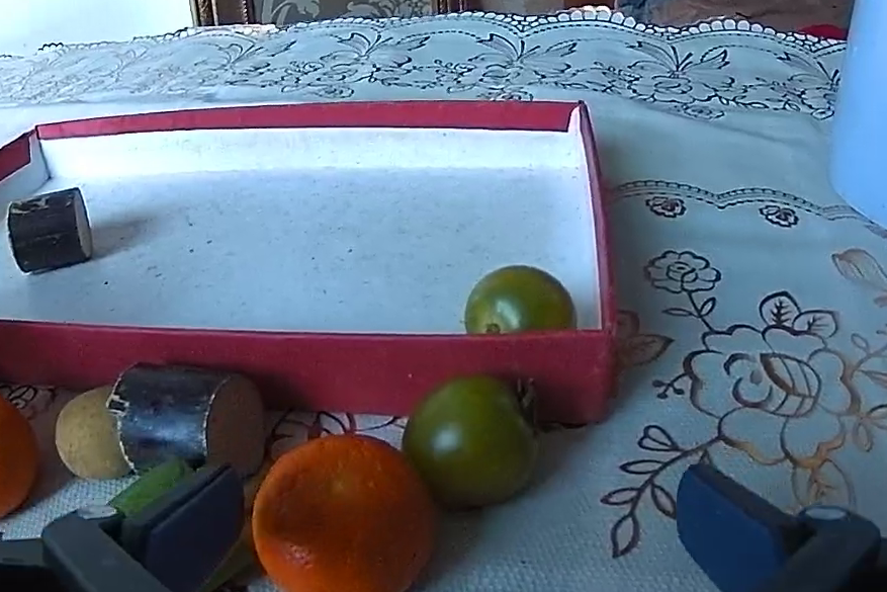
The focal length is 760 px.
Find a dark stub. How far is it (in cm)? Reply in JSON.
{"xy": [51, 232], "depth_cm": 29.6}
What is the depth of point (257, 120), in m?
0.38
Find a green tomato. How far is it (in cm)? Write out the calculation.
Pixel: (519, 301)
Edges: (466, 302), (570, 296)
Span in the image = sqrt((570 - 466)**2 + (302 - 296)**2) = 104 px
Actual span ~ 3.2 cm
Distance from the camera = focal length * actual span / span in the image = 760 * 3.2 / 104 = 23.4 cm
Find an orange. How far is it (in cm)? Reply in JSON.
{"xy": [347, 523], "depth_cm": 15.8}
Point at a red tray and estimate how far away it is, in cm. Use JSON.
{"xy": [241, 346], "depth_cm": 21.0}
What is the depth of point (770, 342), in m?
0.24
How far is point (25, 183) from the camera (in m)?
0.38
